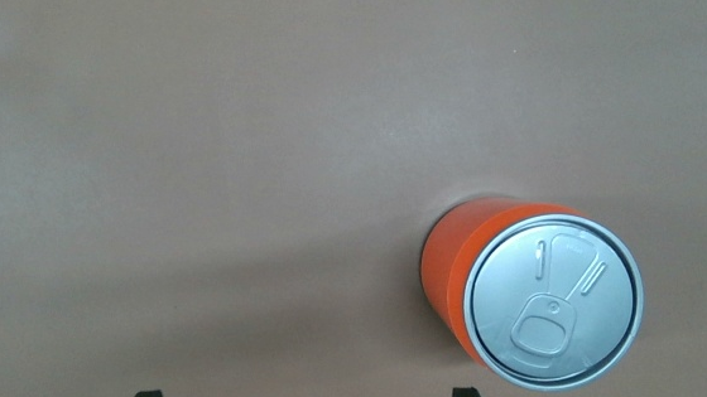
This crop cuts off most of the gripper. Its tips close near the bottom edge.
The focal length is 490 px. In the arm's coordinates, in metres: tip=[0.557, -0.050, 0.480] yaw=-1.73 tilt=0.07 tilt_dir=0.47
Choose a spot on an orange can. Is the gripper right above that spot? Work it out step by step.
Orange can: pixel (533, 285)
Going straight down, the gripper lands at: (345, 241)
Gap right in the picture ≈ 0.176 m
Gap up in the picture ≈ -0.019 m
Picture right, in the arm's axes = (cos(yaw), sin(yaw)) = (cos(-1.73), sin(-1.73)) = (-0.159, -0.987)
Picture up, in the arm's axes = (-sin(yaw), cos(yaw)) = (0.987, -0.159)
Move = gap right × picture right + gap up × picture up = 0.176 × (-0.159, -0.987) + (-0.019) × (0.987, -0.159) = (-0.047, -0.171) m
New position = tip + move = (0.557, -0.050) + (-0.047, -0.171) = (0.510, -0.221) m
Distance to move = √((-0.047)² + (-0.171)²) = 0.177 m
Lined up (within 0.02 m)? 0.177 ≥ 0.02, so no
